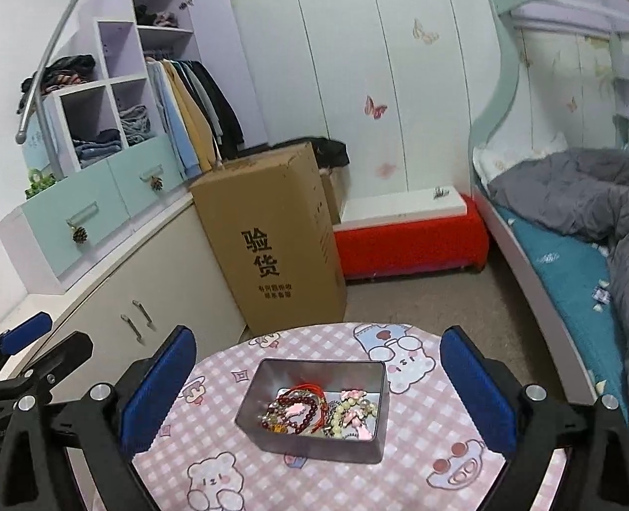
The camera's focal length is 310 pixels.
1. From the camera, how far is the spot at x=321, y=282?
Approximately 124.7 centimeters
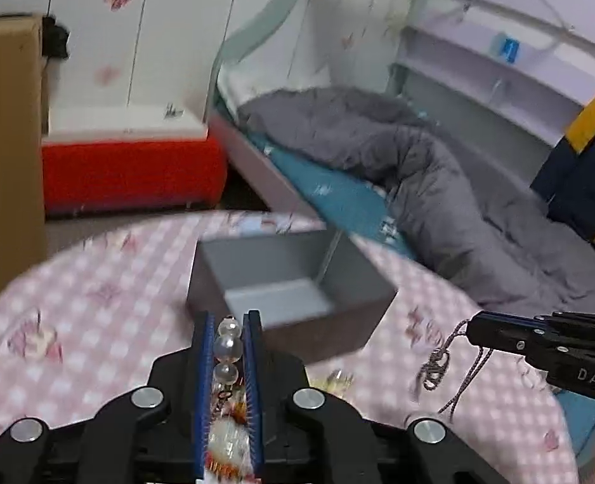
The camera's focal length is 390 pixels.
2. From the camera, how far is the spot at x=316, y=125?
Approximately 149.8 centimeters
